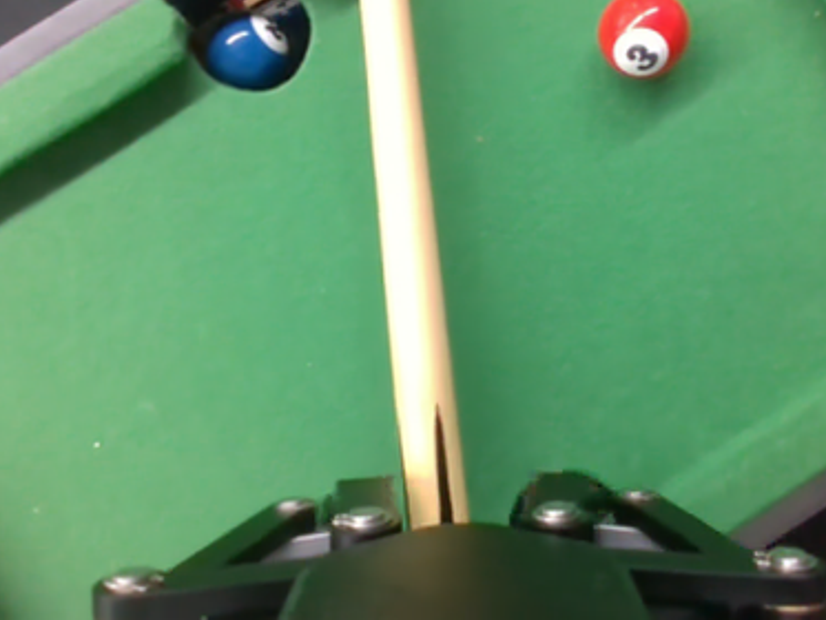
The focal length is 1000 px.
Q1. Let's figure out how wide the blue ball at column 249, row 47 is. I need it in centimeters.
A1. 2.4cm

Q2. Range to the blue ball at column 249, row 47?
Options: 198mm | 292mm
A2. 292mm

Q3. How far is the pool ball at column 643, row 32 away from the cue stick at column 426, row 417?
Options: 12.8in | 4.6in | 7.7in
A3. 4.6in

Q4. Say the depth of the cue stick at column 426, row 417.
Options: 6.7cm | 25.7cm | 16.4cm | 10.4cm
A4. 25.7cm

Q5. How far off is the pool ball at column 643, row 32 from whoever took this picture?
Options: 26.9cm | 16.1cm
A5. 26.9cm

